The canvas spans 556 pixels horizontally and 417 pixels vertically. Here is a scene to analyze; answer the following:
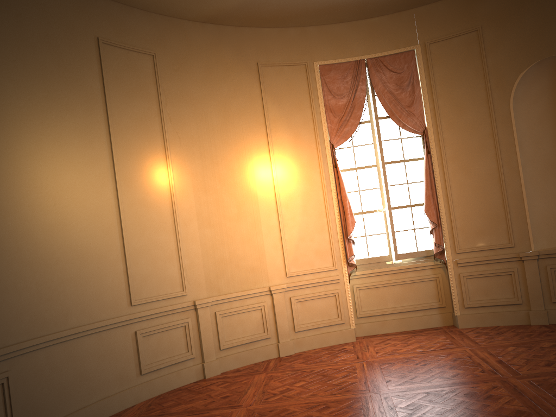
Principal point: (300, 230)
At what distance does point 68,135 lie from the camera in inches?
180

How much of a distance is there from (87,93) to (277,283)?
305cm

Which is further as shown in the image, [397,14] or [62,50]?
[397,14]

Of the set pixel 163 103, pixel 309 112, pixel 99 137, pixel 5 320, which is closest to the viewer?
pixel 5 320

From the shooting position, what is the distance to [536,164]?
608cm

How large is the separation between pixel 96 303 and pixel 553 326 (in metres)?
5.06

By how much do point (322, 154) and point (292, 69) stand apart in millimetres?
1195

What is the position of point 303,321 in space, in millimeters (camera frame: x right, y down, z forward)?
(46, 1169, 6223)

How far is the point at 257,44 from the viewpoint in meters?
6.30

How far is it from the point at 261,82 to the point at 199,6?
1152mm

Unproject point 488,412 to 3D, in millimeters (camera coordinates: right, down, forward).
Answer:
(1317, 1276, 3372)

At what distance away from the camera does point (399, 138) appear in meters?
6.58

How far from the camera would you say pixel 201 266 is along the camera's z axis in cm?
563

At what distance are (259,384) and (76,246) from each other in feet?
7.32

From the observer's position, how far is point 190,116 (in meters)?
5.77

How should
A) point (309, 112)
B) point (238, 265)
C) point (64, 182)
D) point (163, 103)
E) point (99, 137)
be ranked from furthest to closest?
point (309, 112) > point (238, 265) > point (163, 103) > point (99, 137) > point (64, 182)

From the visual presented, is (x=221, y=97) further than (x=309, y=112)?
No

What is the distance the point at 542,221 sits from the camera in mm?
6042

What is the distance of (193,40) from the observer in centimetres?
590

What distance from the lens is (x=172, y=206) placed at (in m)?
5.48

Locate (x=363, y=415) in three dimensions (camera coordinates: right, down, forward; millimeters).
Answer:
(480, 1401, 3649)

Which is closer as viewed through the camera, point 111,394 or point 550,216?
point 111,394

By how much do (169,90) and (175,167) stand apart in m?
0.91
